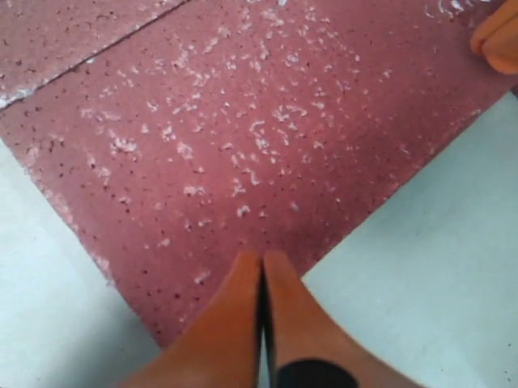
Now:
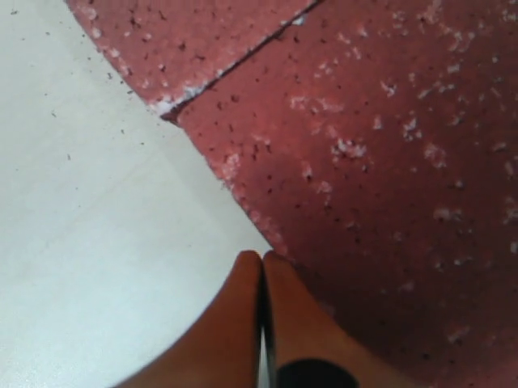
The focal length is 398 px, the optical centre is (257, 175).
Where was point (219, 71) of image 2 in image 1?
[46, 79]
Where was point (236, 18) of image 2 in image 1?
[61, 46]
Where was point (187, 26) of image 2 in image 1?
[23, 49]
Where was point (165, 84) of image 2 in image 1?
[3, 86]
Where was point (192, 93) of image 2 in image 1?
[24, 94]
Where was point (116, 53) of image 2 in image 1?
out of view
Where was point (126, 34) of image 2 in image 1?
out of view
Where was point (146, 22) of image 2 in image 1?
out of view
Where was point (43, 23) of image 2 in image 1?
out of view
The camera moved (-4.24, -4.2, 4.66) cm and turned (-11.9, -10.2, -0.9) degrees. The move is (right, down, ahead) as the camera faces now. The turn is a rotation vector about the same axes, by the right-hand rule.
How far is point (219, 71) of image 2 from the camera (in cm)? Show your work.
In image 1: (46, 79)
Lens distortion: small
With the camera's turn undone = (46, 79) rotated by (11.9, 10.2, 0.9) degrees = (120, -6)
Parallax in x = 120 - 219 = -99 px
Pixels from centre = 120 - 257 = -137 px
Depth = (focal length * move right - pixels from centre * move ahead) / parallax = (398 * (-4.24) - (-137) * 4.66) / (-99) = (-1687.52 - (-638.42)) / (-99) = -1049.1 / (-99) = 10.6 cm
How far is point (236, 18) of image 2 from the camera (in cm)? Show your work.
In image 1: (61, 46)
Lens distortion: small
With the camera's turn undone = (61, 46) rotated by (11.9, 10.2, 0.9) degrees = (132, -43)
Parallax in x = 132 - 236 = -104 px
Pixels from centre = 132 - 257 = -125 px
Depth = (focal length * move right - pixels from centre * move ahead) / parallax = (398 * (-4.24) - (-125) * 4.66) / (-104) = (-1687.52 - (-582.5)) / (-104) = -1105.02 / (-104) = 10.6 cm
